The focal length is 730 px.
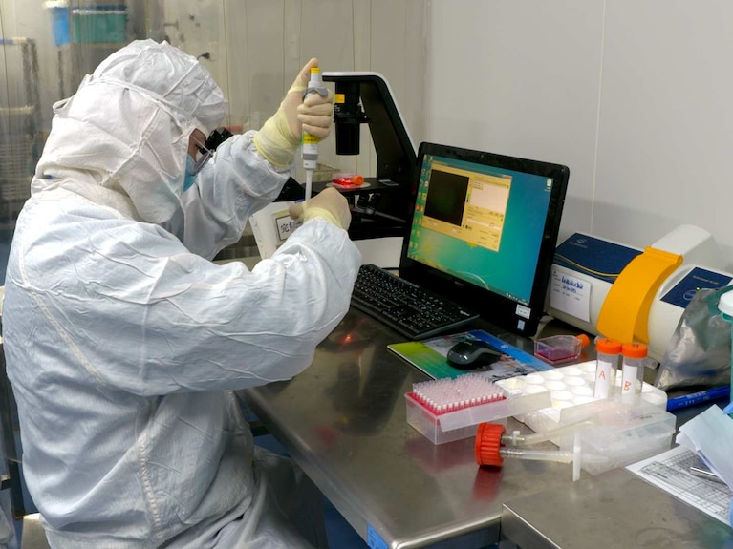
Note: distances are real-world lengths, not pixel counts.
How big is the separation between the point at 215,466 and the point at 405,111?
1.59 m

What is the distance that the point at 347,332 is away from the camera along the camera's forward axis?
1.60 m

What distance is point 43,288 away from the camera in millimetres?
1032

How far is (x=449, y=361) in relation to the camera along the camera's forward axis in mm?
1395

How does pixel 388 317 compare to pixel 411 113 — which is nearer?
pixel 388 317

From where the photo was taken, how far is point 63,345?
1.06 meters

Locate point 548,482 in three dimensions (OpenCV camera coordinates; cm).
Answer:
(25, 29, 101)

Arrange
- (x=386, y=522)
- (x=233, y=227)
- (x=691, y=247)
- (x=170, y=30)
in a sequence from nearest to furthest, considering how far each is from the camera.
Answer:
(x=386, y=522) < (x=691, y=247) < (x=233, y=227) < (x=170, y=30)

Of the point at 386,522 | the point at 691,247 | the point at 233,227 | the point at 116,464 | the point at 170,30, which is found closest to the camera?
the point at 386,522

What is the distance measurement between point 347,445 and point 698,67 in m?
1.02

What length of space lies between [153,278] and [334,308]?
0.90 feet

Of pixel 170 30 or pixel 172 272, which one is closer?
pixel 172 272

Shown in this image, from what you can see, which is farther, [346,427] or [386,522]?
[346,427]

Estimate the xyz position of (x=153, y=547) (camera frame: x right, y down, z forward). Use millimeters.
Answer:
(-341, 438, 1167)

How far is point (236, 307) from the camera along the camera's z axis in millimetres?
1026

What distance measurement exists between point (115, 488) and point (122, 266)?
1.21 ft

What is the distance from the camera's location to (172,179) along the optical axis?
4.02ft

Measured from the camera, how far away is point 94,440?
1.12 meters

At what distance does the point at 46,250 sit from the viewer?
1.03 metres

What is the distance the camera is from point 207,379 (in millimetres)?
1062

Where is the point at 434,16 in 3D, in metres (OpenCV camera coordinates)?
(0.22, -0.82, 2.34)

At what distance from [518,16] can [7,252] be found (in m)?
1.68

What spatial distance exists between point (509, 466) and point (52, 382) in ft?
2.27
